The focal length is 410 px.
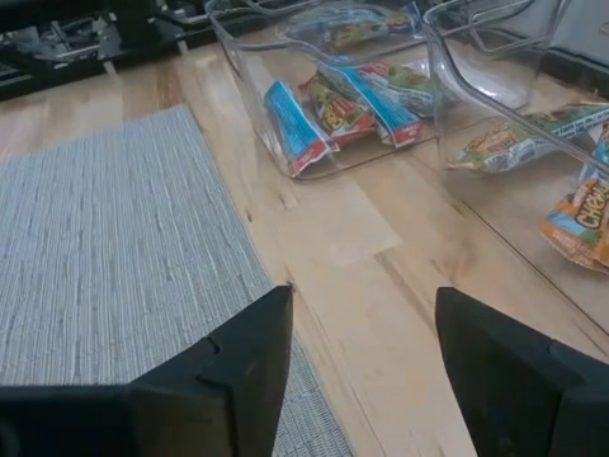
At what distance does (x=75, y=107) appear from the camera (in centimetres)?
53.1

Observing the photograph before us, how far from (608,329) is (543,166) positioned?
0.427 feet

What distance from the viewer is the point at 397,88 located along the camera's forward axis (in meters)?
0.338

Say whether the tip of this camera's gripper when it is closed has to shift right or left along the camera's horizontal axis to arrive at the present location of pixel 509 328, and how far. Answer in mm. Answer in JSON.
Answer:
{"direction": "right", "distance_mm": 24}

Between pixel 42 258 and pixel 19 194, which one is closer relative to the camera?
pixel 42 258

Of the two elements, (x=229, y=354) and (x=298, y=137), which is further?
(x=298, y=137)

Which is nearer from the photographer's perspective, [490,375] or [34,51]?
[490,375]

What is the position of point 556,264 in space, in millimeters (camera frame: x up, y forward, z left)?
(-20, 217, -138)

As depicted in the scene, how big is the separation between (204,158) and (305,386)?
245 millimetres

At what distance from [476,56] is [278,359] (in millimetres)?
283

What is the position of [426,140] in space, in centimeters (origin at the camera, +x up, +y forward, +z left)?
(7.2, 33.3, -10.1)

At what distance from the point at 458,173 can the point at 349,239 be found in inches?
3.61

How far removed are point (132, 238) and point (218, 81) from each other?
0.284 metres

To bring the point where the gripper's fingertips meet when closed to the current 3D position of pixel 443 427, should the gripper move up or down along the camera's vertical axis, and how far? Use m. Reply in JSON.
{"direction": "down", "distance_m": 0.064}

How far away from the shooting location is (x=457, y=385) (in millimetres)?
91

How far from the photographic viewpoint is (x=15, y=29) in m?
0.941

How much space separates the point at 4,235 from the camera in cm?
33.5

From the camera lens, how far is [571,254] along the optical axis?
8.33 inches

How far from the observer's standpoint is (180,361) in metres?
0.067

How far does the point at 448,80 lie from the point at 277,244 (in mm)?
147

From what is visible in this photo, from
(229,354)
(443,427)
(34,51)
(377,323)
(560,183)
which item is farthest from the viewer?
(34,51)

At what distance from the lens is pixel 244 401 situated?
0.067 meters

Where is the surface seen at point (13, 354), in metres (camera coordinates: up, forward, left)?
(-0.071, 0.239, 0.164)

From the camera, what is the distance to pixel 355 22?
0.507 meters

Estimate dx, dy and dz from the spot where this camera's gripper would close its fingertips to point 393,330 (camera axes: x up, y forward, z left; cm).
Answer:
(-3.3, 9.9, -2.9)

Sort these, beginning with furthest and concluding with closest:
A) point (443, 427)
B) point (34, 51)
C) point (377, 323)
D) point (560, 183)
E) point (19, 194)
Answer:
point (34, 51), point (19, 194), point (560, 183), point (377, 323), point (443, 427)

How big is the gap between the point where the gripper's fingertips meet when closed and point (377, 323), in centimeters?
11.0
